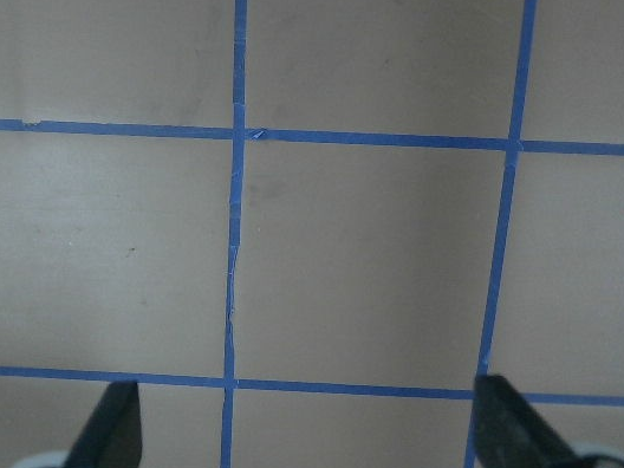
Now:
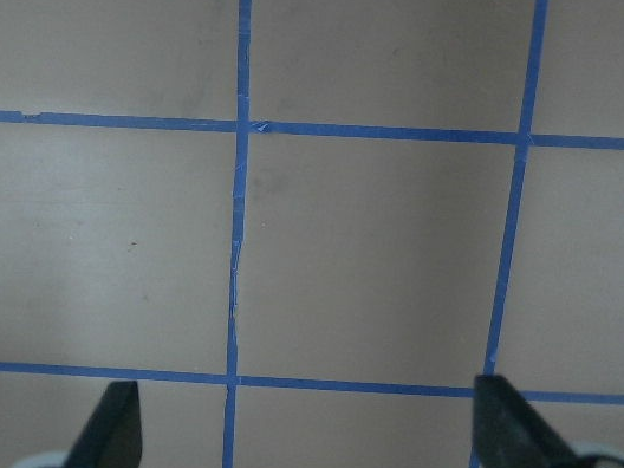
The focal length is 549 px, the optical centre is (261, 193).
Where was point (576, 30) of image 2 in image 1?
[563, 38]
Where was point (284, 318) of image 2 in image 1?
[280, 322]
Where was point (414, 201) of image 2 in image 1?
[407, 206]
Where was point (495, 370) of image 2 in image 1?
[490, 372]
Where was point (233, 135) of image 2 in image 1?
[230, 142]
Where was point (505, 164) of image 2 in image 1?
[495, 170]
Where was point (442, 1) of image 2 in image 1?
[433, 11]
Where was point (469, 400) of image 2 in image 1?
[466, 401]
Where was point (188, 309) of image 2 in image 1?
[186, 313]
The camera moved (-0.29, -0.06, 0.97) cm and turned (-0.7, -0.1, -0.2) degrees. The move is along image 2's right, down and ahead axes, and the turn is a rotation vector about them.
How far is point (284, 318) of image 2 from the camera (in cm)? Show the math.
In image 1: (280, 322)
Lens distortion: small
With the camera's turn undone = (280, 322) rotated by (0.7, 0.1, 0.2) degrees = (280, 315)
Disparity in x = 280 - 284 = -4 px, too small to triangulate
Depth: about 50.3 cm
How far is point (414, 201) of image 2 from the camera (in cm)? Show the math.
In image 1: (407, 206)
Lens distortion: small
With the camera's turn undone = (407, 206) rotated by (0.7, 0.1, 0.2) degrees = (408, 200)
Disparity in x = 408 - 414 = -6 px, too small to triangulate
Depth: about 47.7 cm
